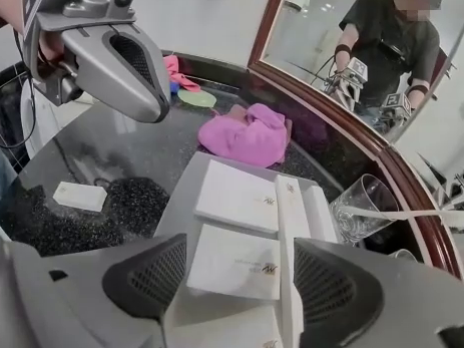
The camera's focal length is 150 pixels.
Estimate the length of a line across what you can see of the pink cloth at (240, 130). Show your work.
Real size: about 15.8 cm
Edges: (209, 121), (287, 143)
Size in pixels = sqrt((287 - 209)^2 + (143 - 121)^2) = 81 px
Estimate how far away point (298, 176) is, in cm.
28.1
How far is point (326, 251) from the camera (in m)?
0.06
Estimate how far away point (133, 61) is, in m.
0.11
